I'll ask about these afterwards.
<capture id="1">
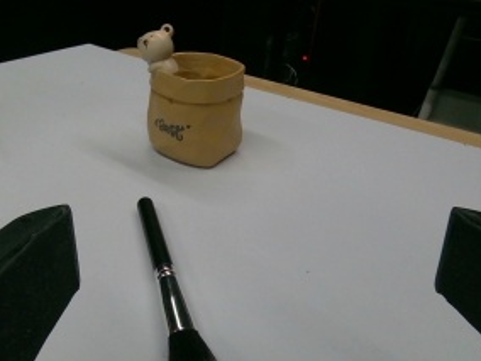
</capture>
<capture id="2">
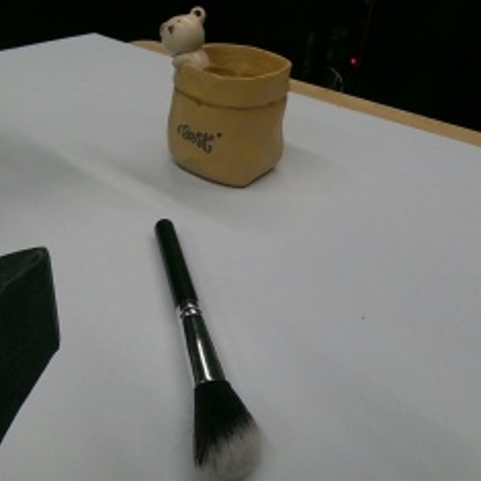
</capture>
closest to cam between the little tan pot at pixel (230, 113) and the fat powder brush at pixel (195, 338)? fat powder brush
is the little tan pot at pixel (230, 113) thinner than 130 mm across Yes
